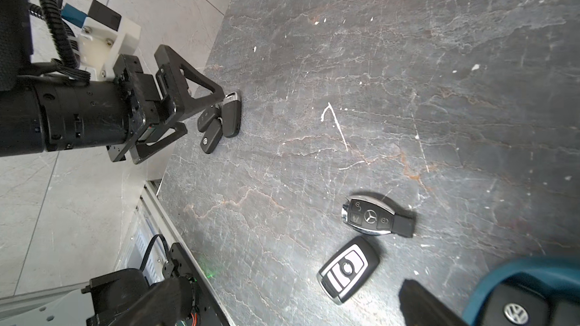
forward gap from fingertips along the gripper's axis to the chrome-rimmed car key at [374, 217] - 124 mm.
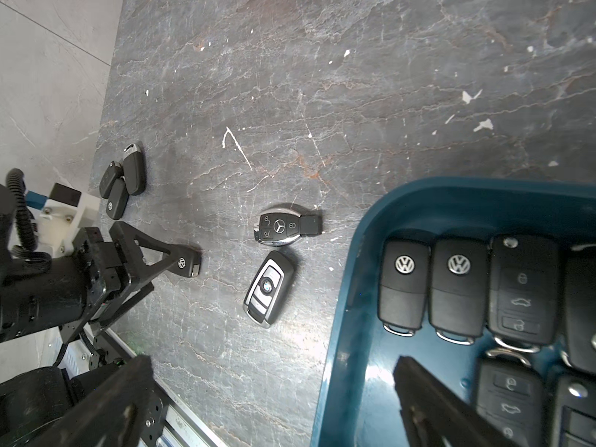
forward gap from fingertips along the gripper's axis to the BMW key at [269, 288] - 133 mm.
